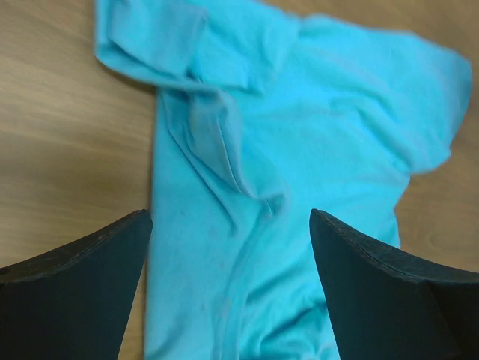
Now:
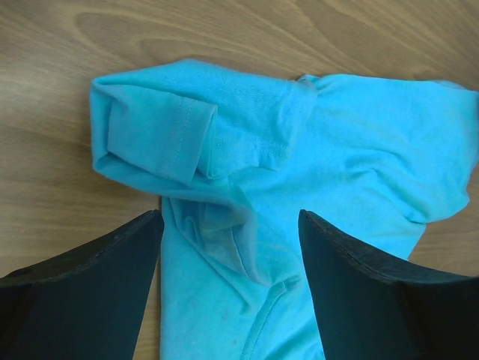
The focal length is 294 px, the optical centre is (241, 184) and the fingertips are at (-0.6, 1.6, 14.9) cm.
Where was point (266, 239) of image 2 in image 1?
[253, 156]
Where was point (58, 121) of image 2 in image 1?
[63, 12]
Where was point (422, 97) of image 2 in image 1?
[402, 49]
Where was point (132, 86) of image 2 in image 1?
out of view
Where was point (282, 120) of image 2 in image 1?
[268, 41]
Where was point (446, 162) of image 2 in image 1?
[428, 116]
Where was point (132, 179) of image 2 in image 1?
[129, 71]
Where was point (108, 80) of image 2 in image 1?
out of view
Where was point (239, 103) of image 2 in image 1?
[229, 20]
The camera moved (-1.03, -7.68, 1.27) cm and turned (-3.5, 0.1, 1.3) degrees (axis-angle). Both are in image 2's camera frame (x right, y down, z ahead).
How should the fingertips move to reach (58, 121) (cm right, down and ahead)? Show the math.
Same point in image 1: (63, 12)
Lens distortion: small
Corrected for the turn = (63, 12) rotated by (3.5, -0.1, -1.3) degrees = (51, -9)
Shift in y = -9 - 121 = -130 px
Pixels from centre = -9 - 184 = -193 px
Depth = (focal length * move down - pixels from centre * move ahead) / shift = (294 * (-7.68) - (-193) * 1.27) / (-130) = (-2257.92 - (-245.11)) / (-130) = -2012.81 / (-130) = 15.5 cm
Right of the camera: about -9.8 cm
Down from the camera: about -3.4 cm
Offset = (right, down, depth) - fingertips = (-9.8, -3.4, 15.5) - (-0.6, 1.6, 14.9) = (-9.2, -5.0, 0.6) cm
Between the fingers? no
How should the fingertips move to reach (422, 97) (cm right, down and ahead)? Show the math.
Same point in image 1: (402, 49)
Lens distortion: small
Corrected for the turn = (402, 49) rotated by (3.5, -0.1, -1.3) degrees = (403, 23)
Shift in y = 23 - 97 = -74 px
Pixels from centre = 23 - 184 = -161 px
Depth = (focal length * move down - pixels from centre * move ahead) / shift = (294 * (-7.68) - (-161) * 1.27) / (-74) = (-2257.92 - (-204.47)) / (-74) = -2053.45 / (-74) = 27.7 cm
Right of the camera: about 17.2 cm
Down from the camera: about -8.3 cm
Offset = (right, down, depth) - fingertips = (17.2, -8.3, 27.7) - (-0.6, 1.6, 14.9) = (17.8, -9.9, 12.8) cm
Between the fingers? no
